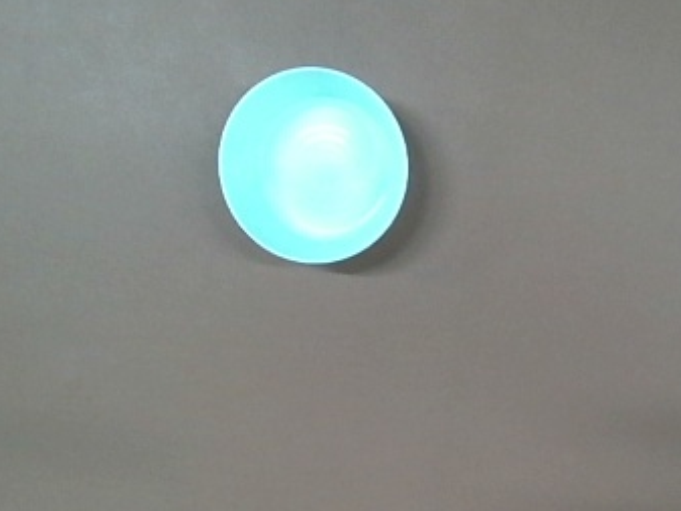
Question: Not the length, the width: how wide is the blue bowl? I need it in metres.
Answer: 0.122

